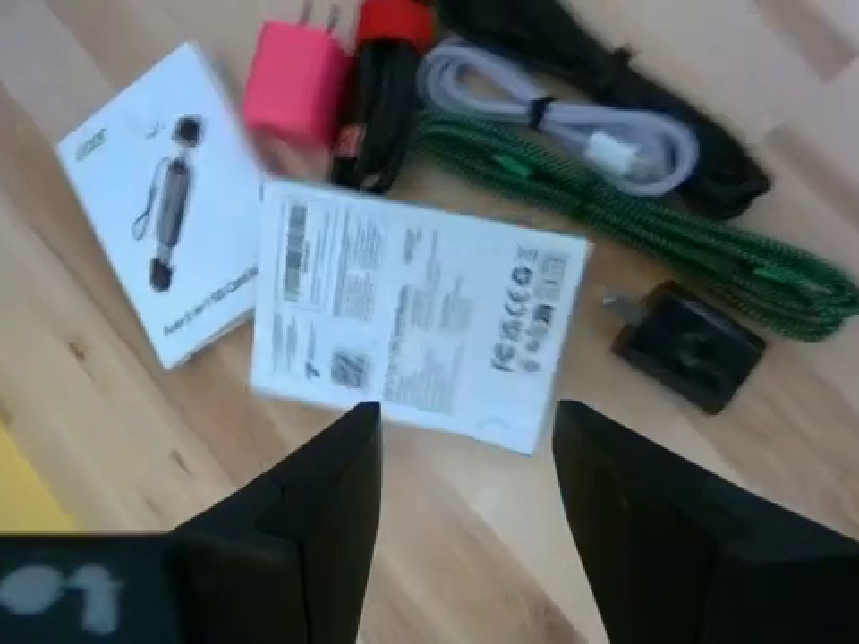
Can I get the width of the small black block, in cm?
3.9 cm
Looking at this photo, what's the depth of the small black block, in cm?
19.2 cm
